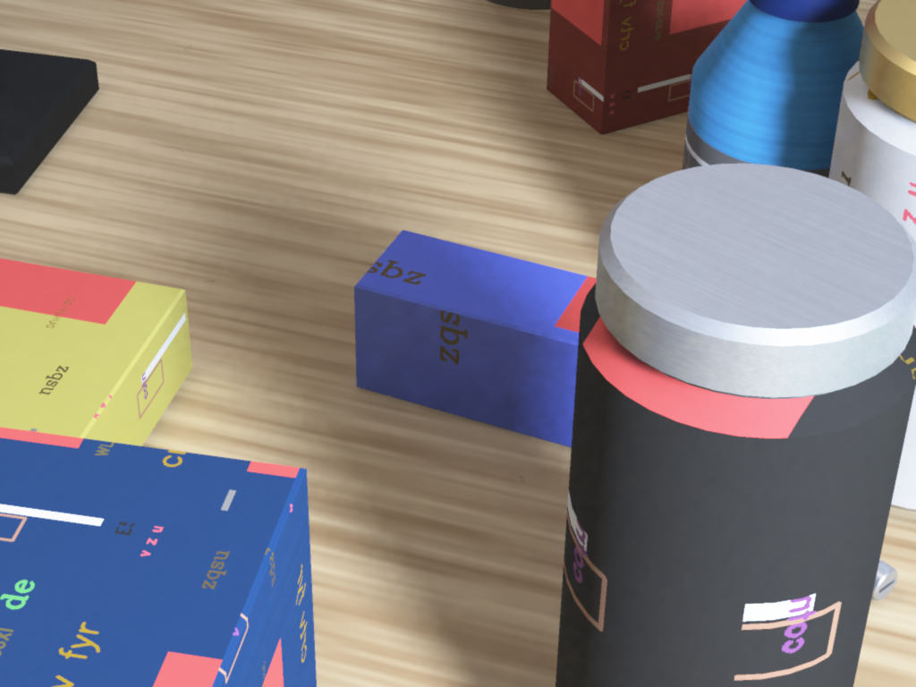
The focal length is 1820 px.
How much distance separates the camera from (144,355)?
497 mm

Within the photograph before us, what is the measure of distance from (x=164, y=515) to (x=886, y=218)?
0.502ft

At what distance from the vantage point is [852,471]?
32.4 cm

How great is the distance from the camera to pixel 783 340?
0.305 metres

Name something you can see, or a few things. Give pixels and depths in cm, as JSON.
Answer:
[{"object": "jar", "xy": [735, 431], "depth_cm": 31.4}]

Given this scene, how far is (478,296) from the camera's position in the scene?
0.505m

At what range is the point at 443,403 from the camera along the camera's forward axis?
0.520m

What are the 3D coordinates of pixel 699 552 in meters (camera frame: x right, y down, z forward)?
(0.044, 0.038, 0.332)

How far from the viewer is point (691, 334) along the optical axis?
308 millimetres

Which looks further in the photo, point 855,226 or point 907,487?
point 907,487

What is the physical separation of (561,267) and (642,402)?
265mm

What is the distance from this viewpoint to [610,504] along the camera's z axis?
1.114 ft

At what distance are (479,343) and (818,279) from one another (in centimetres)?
19.3

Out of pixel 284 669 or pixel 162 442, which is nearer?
pixel 284 669

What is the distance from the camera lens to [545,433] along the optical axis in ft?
1.674

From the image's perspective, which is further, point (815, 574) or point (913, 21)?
point (913, 21)

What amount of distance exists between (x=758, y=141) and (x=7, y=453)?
0.279m

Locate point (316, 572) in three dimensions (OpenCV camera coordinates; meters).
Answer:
(-0.037, 0.059, 0.469)
